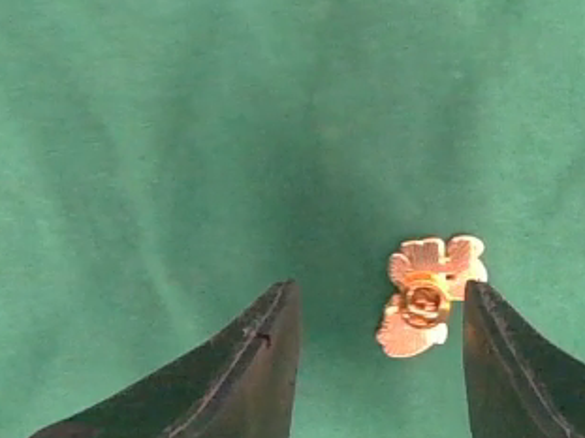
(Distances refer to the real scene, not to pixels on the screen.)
> How far apart, point to point, are point <31, 361> and point <328, 91>? Tell me briefly.
Around 0.094 m, point to point.
> How far away does point <405, 309> sit from the point where this was shot? Tell me briefly.
About 0.164 m from the camera.
> Distance from camera: which is greater, point <553, 111> or point <31, 361>? Tell me briefly.
Farther: point <31, 361>
> Taking 0.09 m as the threshold, is point <243, 188> beyond it from the camera? (Y/N)
Y
> Estimate the camera's range to point <31, 386>. Tell me briefly.
Depth: 0.181 m.
